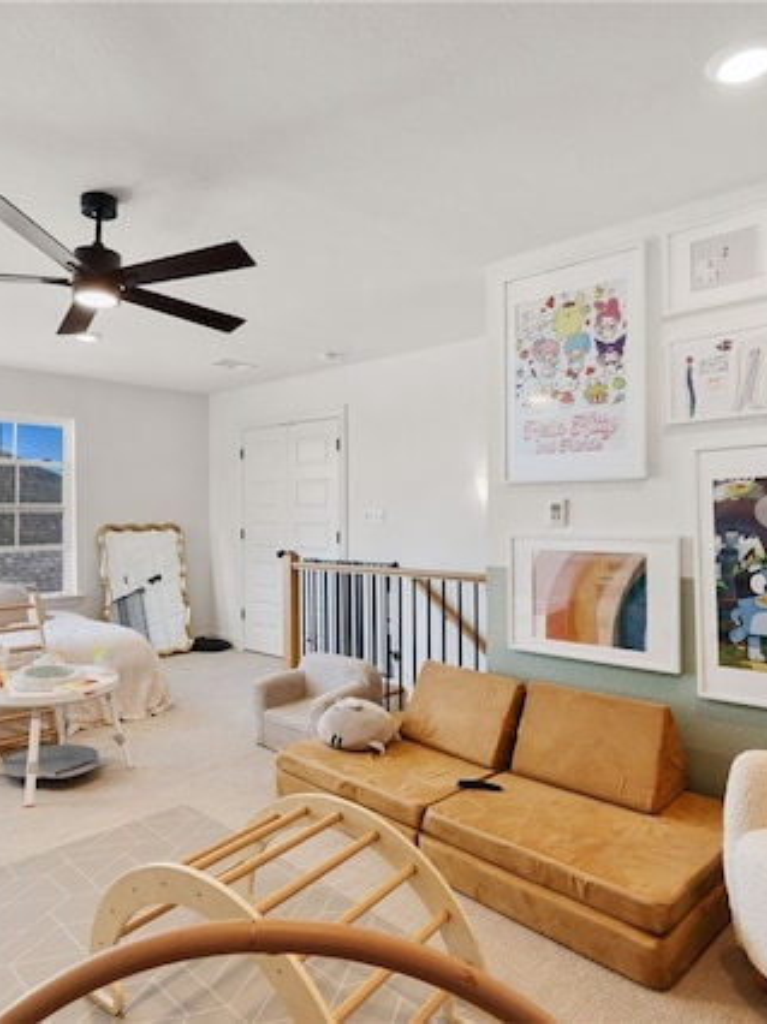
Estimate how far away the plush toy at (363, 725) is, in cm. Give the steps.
Edge pixels: (316, 720), (400, 733)
Physical size ≈ 39.1 cm
Size in pixels = sqrt((400 - 316)^2 + (733 - 720)^2) = 85 px
Focal length ≈ 670 px
Distance = focal length * physical size / size in pixels = 670 * 39.1 / 85 = 308.2 cm
